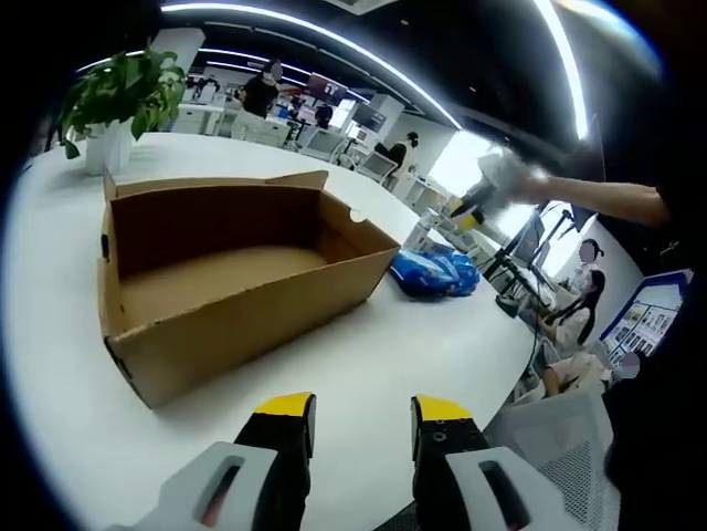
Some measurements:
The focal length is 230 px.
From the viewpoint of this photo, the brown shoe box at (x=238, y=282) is 22.8 cm away.
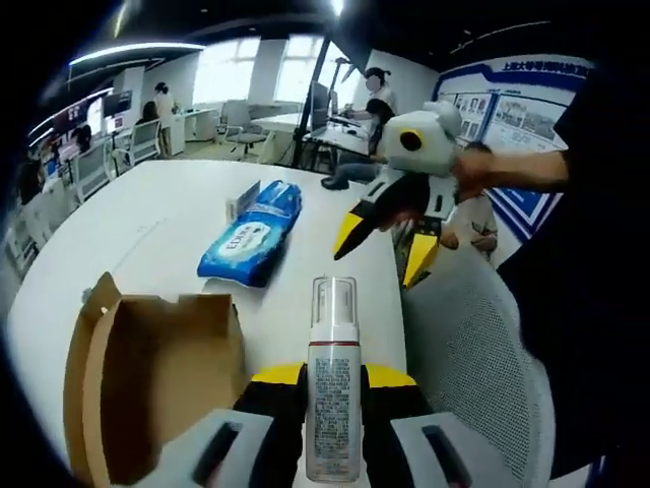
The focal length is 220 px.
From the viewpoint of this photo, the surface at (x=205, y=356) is 22.2 cm away.
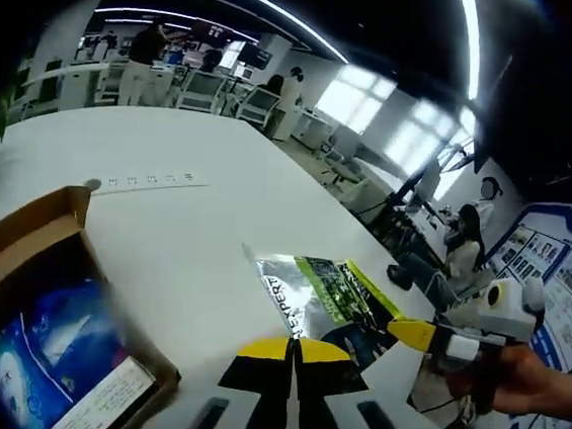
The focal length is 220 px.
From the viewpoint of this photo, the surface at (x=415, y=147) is 339.4 cm away.
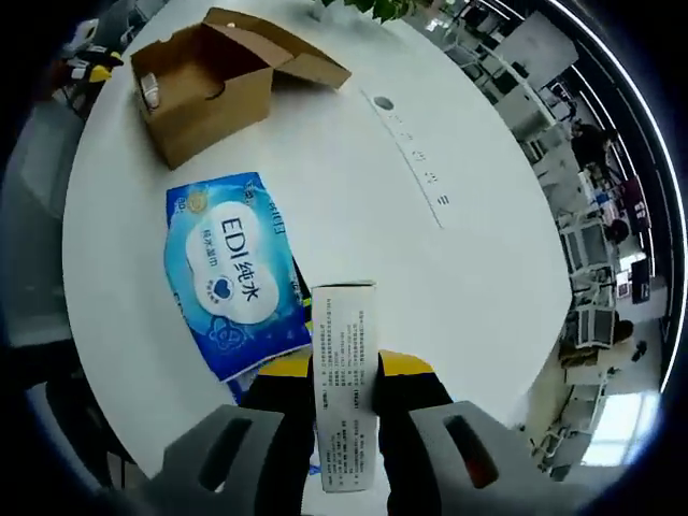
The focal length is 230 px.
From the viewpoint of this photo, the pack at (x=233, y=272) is 17.4 cm away.
